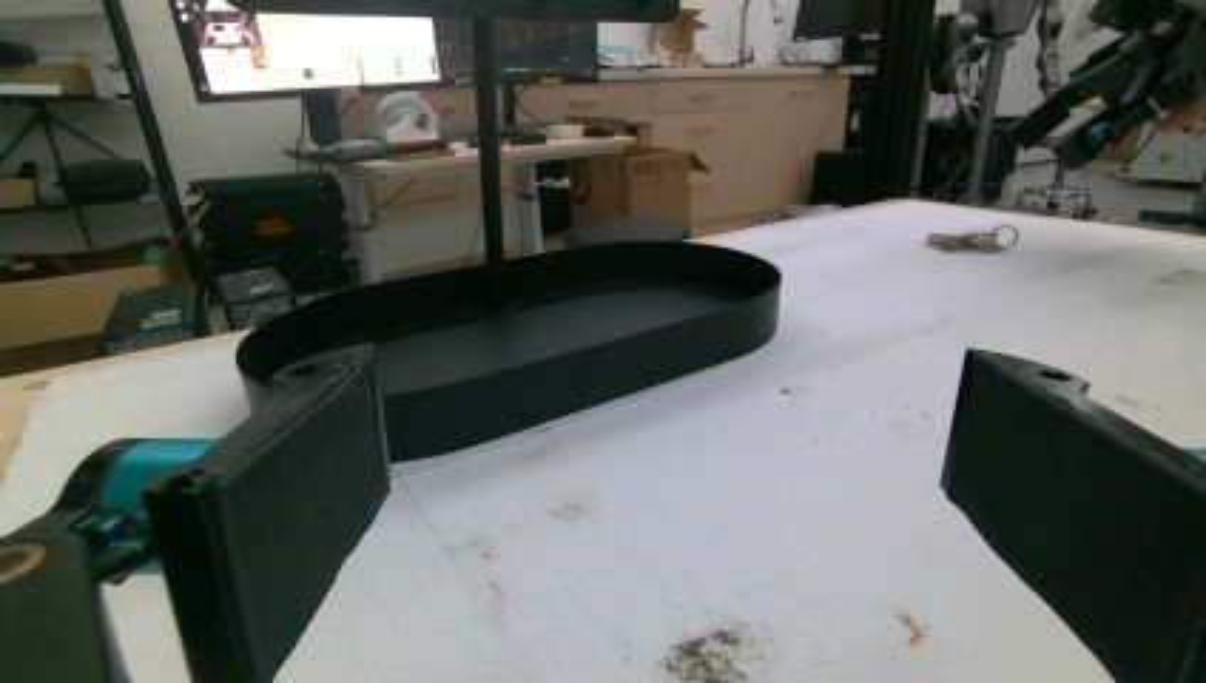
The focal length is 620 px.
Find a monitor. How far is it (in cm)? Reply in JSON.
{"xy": [257, 52], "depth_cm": 140.4}
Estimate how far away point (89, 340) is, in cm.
192.9
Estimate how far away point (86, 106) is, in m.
2.341
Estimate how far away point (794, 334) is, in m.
0.355
